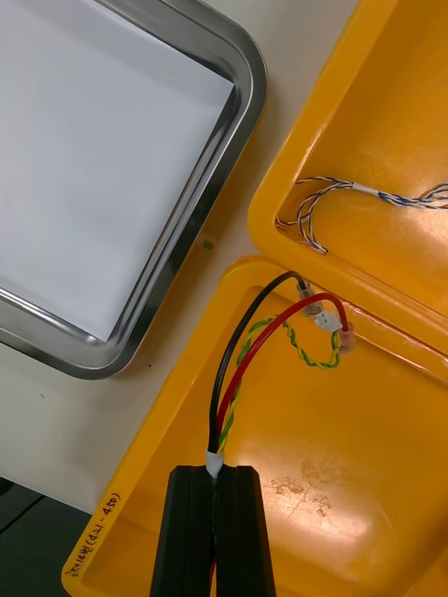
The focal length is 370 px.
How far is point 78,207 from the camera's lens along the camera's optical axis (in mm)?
269

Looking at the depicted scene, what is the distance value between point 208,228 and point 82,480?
26.2cm

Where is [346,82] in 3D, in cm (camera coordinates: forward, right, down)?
(18.6, 6.7, -11.0)

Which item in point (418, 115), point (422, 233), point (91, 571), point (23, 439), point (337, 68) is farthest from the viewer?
point (23, 439)

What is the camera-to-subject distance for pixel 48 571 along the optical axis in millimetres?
759

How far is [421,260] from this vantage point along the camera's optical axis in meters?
0.28

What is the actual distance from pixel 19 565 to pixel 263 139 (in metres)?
0.94

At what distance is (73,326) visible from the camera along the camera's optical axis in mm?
294

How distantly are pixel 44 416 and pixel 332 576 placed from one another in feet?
1.05

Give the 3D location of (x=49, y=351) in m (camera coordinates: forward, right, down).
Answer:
(0.272, -0.123, 0.039)

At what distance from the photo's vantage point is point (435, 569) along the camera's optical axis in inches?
14.04

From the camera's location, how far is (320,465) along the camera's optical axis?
12.80 inches

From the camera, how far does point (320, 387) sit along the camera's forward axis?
11.98 inches

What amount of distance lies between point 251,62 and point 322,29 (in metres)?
0.06

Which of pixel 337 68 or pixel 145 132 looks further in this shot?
pixel 145 132

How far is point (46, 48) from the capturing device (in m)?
0.24

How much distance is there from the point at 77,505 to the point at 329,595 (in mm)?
266

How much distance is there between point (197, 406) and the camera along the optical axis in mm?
311

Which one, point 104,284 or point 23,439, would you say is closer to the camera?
point 104,284

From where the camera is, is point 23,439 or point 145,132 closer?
point 145,132

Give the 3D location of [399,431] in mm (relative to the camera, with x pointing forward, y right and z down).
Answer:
(314, 157, 115)

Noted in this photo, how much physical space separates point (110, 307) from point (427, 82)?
0.27 m

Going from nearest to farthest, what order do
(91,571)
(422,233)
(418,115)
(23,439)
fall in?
(418,115), (422,233), (91,571), (23,439)
